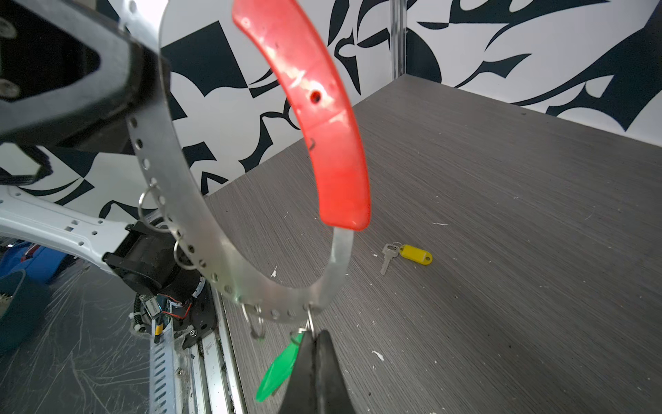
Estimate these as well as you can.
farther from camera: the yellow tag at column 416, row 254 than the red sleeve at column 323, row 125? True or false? True.
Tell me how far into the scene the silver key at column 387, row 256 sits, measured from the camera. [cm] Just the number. 37.2
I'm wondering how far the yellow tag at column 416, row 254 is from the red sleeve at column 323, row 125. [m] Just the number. 0.336
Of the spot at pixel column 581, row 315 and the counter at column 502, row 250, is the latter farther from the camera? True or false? True.
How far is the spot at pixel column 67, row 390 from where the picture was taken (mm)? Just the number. 380
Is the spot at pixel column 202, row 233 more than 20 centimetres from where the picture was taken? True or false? False.
